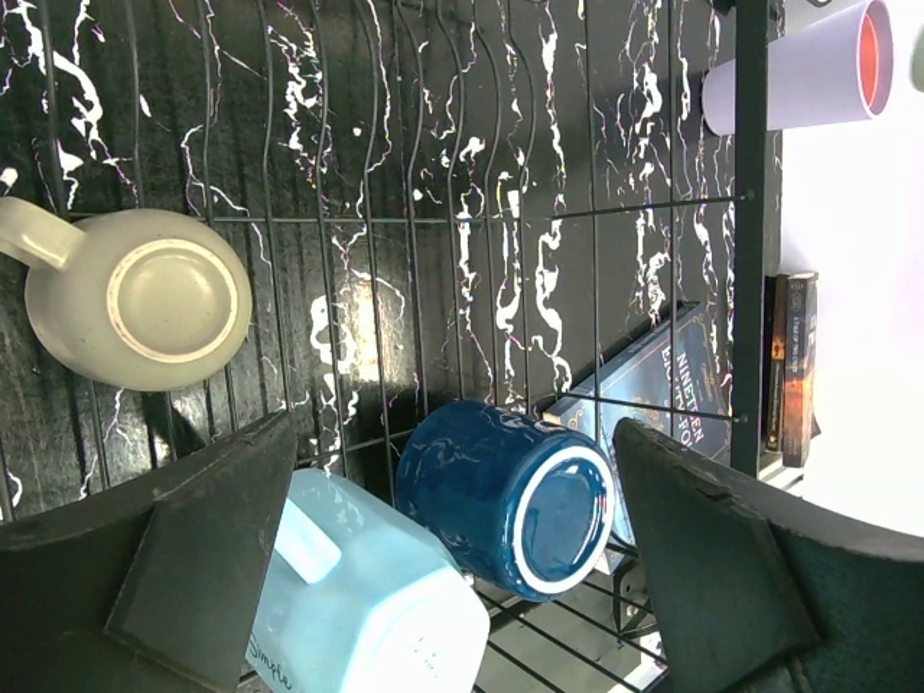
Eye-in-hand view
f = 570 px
<question>Along the approach direction, how far is the beige handled mug past the fingertips (metres)? Return JSON.</question>
<answer>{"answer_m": 0.042}</answer>
<question>Side offset from my fingertips to the navy cup (metres)? Return JSON. Positive means right.</question>
<answer>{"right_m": 0.023}</answer>
<question>Give me the fingertip distance to the dish rack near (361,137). Use metres. Return JSON.</question>
<answer>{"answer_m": 0.211}</answer>
<question>How far is it, along the gripper's heading, from the fingertips to the navy cup (metres)? Return JSON.</question>
<answer>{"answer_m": 0.033}</answer>
<question>Does reaching the beige handled mug mean moving the hand left or right? Return JSON.</question>
<answer>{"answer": "left"}</answer>
